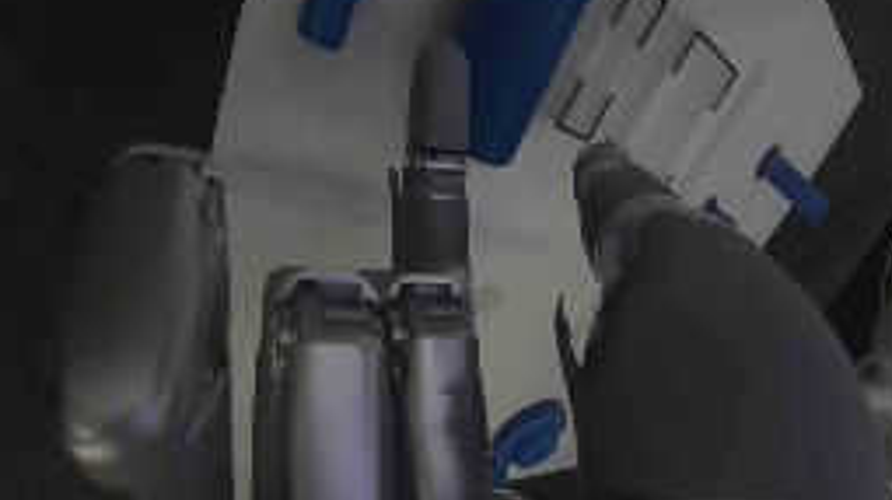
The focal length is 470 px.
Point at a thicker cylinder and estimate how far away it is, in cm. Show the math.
Location: (529, 15)
Opposite edges: (459, 12), (557, 58)
Apparent size = sqrt((557 - 459)^2 + (58 - 12)^2) = 108 px
True size: about 3.1 cm
Depth = focal length * true size / apparent size = 470 * 3.1 / 108 = 13.5 cm
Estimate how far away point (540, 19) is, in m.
0.12
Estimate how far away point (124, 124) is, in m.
0.12
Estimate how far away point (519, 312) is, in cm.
25.4
